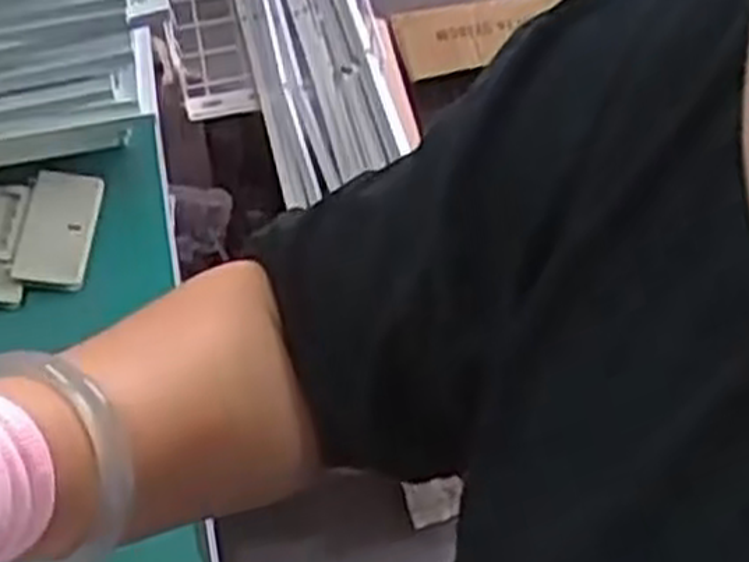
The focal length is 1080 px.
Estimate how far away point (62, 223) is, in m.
0.679
